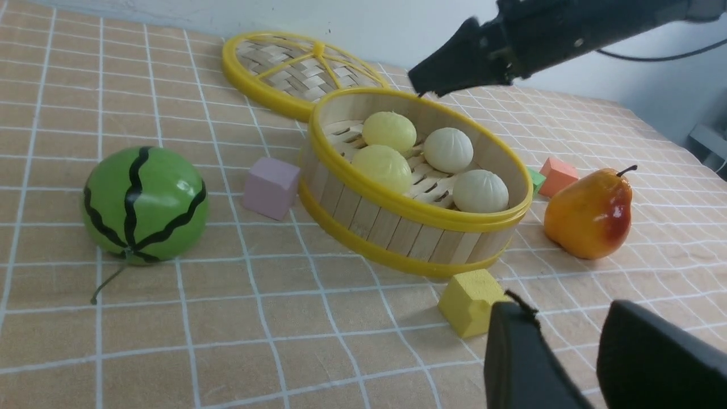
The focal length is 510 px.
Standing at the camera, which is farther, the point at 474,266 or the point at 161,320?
the point at 474,266

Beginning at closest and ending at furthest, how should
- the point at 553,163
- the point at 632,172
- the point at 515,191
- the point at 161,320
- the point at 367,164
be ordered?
the point at 161,320, the point at 367,164, the point at 515,191, the point at 553,163, the point at 632,172

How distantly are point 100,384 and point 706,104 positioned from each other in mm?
1286

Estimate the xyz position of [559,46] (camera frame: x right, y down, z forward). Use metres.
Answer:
(0.136, -0.116, 0.365)

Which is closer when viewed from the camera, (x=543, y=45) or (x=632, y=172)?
(x=543, y=45)

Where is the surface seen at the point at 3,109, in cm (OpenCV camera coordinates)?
(-29.6, -8.2, 41.8)

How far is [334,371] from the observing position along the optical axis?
0.32 metres

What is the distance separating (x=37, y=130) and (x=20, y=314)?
19.2 centimetres

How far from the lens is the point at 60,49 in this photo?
1.723 ft

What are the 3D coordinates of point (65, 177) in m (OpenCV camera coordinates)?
(-0.222, -0.025, 0.380)

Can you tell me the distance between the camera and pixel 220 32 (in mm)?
683

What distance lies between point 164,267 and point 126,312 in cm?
4.5

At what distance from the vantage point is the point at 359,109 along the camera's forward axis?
1.786 ft

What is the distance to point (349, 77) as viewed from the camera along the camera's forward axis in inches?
25.10

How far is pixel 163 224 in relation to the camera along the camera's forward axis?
308 millimetres

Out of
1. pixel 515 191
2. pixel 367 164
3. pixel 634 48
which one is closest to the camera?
pixel 367 164

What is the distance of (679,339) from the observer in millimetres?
98

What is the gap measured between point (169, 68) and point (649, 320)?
0.57m

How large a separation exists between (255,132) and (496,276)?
0.899 ft

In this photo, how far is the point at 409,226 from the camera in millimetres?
396

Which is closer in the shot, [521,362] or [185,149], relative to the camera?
[521,362]

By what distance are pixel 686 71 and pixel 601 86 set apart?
0.20 metres

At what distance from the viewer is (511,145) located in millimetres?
730
